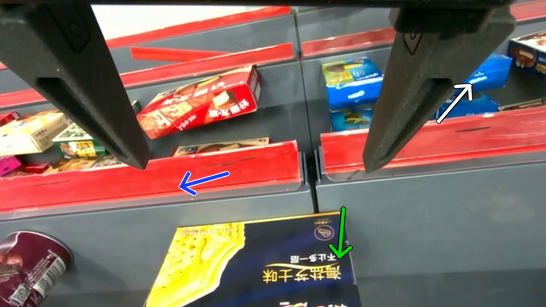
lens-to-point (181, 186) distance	24.1 centimetres
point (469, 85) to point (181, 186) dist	49.5 centimetres
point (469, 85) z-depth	46.9 centimetres
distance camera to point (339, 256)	20.3 centimetres
